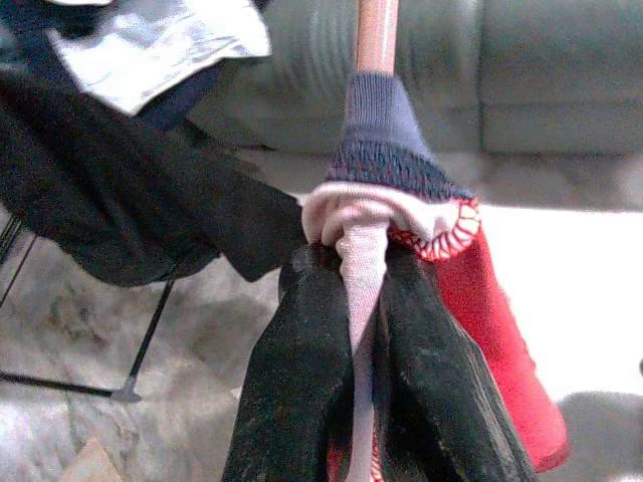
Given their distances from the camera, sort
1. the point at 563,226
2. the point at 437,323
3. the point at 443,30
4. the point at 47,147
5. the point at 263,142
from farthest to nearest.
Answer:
the point at 263,142 > the point at 563,226 > the point at 443,30 > the point at 47,147 > the point at 437,323

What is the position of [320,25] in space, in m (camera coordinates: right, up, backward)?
(-0.004, 0.317, -0.601)

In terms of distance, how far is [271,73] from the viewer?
2.199 ft

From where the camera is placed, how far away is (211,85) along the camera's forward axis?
0.492 m

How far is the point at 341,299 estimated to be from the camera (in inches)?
2.70

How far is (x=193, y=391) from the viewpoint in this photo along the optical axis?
88.5 cm

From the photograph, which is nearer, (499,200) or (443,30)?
(443,30)

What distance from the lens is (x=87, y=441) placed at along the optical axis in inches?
37.13

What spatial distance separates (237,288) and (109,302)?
0.400 m

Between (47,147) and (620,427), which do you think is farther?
(620,427)

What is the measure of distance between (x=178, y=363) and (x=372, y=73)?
958mm

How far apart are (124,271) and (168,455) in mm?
597

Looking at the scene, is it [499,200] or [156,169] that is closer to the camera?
[156,169]

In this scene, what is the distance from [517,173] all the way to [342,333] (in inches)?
35.08

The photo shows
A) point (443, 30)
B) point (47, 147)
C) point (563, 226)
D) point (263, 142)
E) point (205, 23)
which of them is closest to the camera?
point (47, 147)

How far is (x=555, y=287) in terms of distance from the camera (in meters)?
0.730

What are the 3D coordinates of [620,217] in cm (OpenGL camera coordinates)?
(55.0, 4.2, -75.2)

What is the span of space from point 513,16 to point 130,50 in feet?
1.520

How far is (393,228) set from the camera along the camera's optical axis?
0.080 meters

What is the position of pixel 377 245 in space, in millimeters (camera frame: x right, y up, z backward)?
(10, -1, -75)

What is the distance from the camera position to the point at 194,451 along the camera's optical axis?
0.837 metres

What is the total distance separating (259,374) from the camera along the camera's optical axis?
0.197ft

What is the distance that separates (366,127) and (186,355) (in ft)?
3.096
